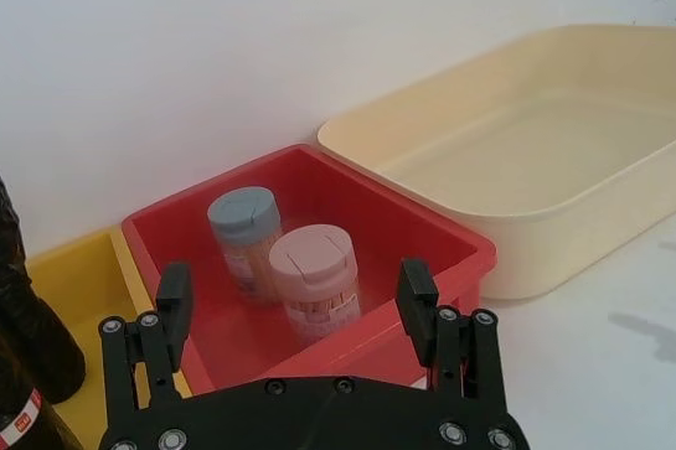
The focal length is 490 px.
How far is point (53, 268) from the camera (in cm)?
37.8
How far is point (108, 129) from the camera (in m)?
0.394
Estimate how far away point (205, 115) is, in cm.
42.4
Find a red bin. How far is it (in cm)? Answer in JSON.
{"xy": [458, 254], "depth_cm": 26.8}
